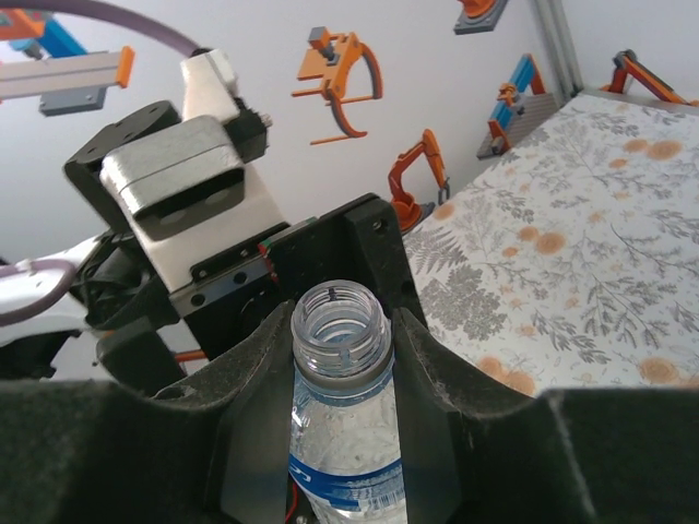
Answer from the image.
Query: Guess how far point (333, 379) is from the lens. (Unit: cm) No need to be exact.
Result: Approximately 13 cm.
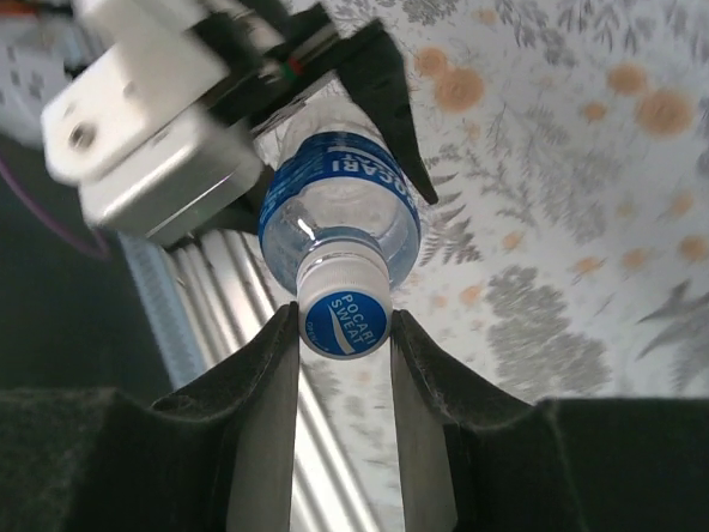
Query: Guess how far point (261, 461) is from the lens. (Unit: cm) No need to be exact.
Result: Approximately 7 cm.
